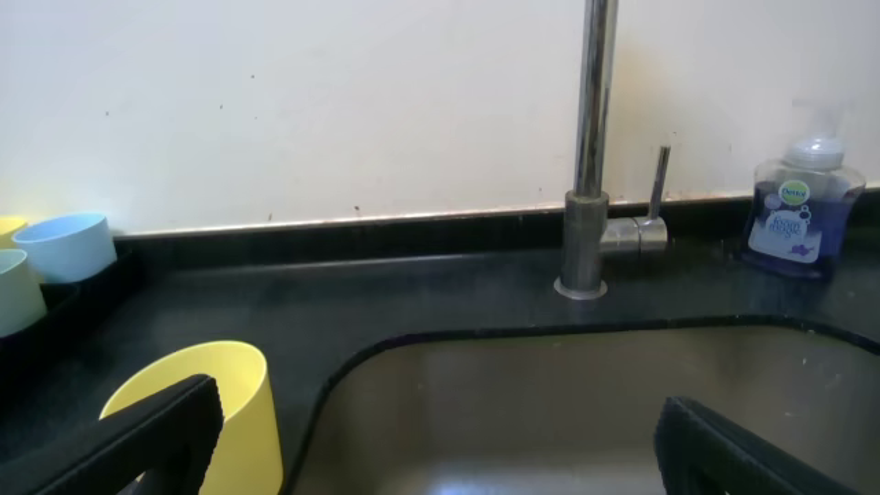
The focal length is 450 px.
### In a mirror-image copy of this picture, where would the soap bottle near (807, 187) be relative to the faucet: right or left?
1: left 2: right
1

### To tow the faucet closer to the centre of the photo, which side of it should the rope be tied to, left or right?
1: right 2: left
2

